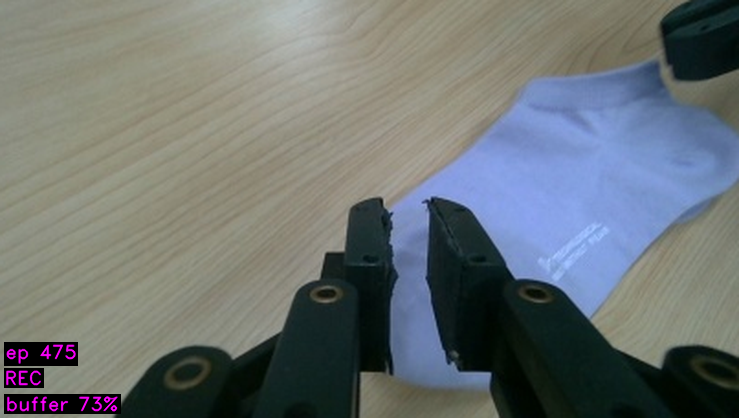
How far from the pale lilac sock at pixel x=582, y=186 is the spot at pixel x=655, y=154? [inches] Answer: ~1.7 inches.
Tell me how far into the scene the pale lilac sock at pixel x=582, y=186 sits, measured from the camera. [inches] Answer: ~7.1 inches.
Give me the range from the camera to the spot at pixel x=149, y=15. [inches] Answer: ~9.1 inches.
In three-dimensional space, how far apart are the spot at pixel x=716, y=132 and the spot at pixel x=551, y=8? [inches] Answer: ~4.8 inches.
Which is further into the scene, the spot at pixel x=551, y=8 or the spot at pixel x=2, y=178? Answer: The spot at pixel x=551, y=8.
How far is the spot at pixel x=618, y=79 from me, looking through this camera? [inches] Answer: ~7.9 inches.
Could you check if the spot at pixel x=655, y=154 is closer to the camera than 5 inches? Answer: No.
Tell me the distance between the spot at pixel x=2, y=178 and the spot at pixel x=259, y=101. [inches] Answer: ~4.6 inches.
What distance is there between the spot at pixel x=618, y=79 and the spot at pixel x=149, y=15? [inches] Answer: ~10.4 inches.
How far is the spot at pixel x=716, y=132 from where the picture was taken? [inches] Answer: ~7.7 inches.
